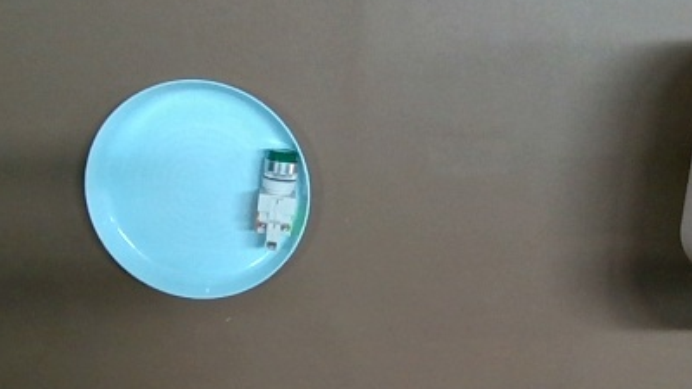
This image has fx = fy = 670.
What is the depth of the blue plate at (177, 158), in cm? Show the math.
True span ≈ 18.5 cm
Edge pixels: (85, 189), (308, 189)
Apparent span = 308 - 85 = 223 px
Distance from the camera = focal length × true span / apparent span = 670 × 18.5 / 223 = 55.6 cm
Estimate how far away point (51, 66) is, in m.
0.537
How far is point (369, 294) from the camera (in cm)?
60.3
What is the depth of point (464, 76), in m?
0.548
